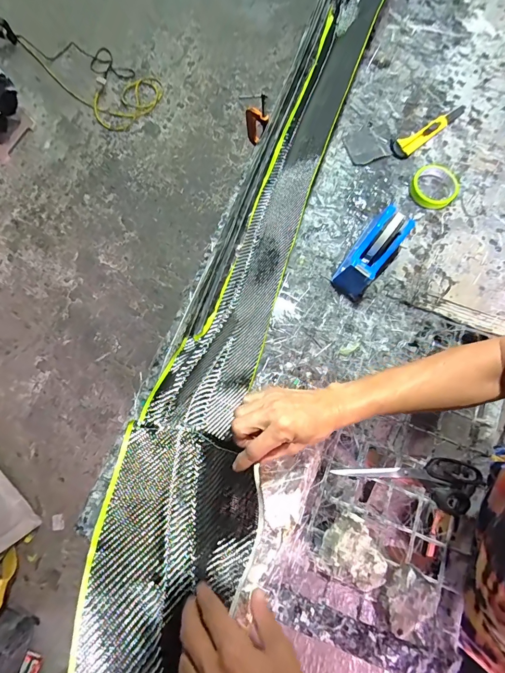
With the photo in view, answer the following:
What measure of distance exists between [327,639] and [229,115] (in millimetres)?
1940

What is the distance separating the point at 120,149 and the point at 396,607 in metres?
1.932

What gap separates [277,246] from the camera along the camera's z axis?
2.007 ft

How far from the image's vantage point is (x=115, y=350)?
1.424 meters

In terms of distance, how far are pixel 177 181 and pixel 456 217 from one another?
4.180ft

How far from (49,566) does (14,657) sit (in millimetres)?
247

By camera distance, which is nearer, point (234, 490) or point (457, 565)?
point (234, 490)

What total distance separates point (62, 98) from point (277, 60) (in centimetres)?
110.7

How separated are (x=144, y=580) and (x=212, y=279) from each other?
1.359 feet

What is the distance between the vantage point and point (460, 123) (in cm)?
74.3

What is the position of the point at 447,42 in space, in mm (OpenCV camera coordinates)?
(465, -704, 802)

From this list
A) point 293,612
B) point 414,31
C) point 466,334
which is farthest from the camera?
point 414,31

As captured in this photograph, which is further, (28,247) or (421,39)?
(28,247)

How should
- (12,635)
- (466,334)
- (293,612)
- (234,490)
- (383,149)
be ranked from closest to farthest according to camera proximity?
(234,490)
(293,612)
(466,334)
(383,149)
(12,635)

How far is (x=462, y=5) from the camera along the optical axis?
33.20 inches

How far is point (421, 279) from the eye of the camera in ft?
2.167

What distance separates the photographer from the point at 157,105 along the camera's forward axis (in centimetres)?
165.7

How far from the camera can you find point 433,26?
0.808 meters

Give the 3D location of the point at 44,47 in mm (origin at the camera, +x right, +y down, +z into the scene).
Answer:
(-1086, -1505, 1748)

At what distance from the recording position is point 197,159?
5.199ft

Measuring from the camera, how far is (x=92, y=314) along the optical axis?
1471 mm

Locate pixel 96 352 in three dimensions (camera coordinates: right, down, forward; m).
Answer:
(-0.664, 0.069, 1.428)
